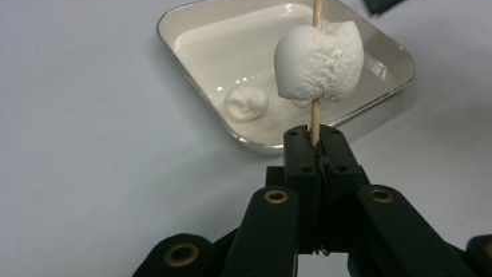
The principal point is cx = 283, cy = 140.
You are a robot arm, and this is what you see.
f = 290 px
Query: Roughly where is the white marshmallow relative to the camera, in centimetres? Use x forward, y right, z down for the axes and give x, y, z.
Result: (10.0, 1.3, -2.7)
